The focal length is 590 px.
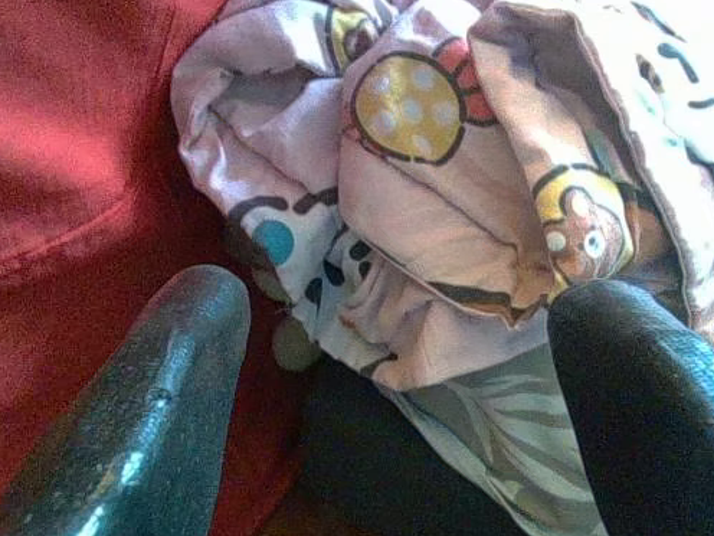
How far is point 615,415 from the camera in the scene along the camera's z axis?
81 millimetres

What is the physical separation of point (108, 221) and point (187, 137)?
0.069 metres

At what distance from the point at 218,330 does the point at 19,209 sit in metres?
0.228

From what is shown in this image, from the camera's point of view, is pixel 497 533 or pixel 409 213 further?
pixel 497 533

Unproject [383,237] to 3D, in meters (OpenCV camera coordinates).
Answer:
(0.014, -0.018, 0.329)

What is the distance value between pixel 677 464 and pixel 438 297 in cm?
25.9

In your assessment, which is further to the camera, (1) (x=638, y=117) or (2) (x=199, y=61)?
(2) (x=199, y=61)

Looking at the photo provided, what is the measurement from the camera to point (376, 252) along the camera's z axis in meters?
0.348

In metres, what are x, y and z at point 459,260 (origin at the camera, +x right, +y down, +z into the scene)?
(0.055, -0.004, 0.316)

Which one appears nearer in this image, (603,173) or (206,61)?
(603,173)

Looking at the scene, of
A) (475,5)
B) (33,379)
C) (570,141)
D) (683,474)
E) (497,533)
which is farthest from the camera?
(497,533)

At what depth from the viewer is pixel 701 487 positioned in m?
0.063

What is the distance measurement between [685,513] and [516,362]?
0.320m

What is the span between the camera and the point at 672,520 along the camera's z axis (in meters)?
0.068

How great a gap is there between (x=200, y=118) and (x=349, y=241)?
0.387 ft

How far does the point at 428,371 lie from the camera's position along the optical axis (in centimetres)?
33.3

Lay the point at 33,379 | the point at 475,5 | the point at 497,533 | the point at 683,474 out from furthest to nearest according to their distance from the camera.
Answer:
the point at 497,533 → the point at 475,5 → the point at 33,379 → the point at 683,474

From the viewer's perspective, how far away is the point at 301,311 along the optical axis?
0.386m

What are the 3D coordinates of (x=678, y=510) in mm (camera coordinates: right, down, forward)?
(37, 28, 67)

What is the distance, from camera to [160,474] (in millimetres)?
62

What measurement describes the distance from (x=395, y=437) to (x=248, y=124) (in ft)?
0.909

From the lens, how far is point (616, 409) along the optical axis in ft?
0.264

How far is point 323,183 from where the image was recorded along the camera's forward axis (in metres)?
0.348
